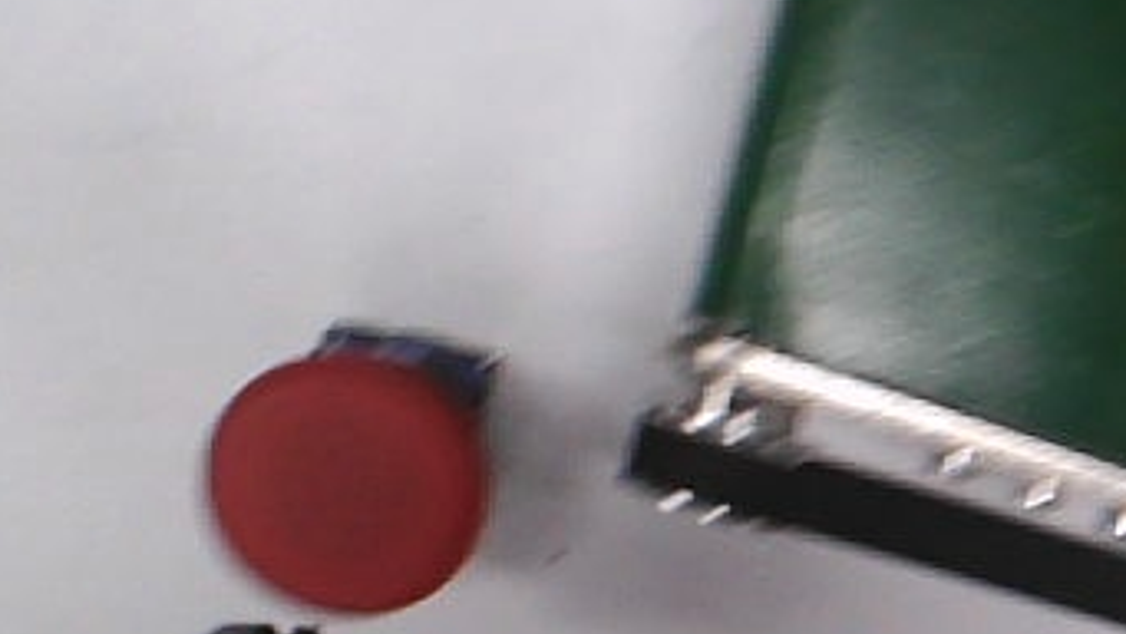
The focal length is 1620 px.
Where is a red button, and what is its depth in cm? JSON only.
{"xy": [348, 463], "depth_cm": 22.3}
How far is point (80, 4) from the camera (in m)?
0.289
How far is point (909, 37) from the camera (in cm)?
23.3
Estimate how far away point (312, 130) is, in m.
0.293
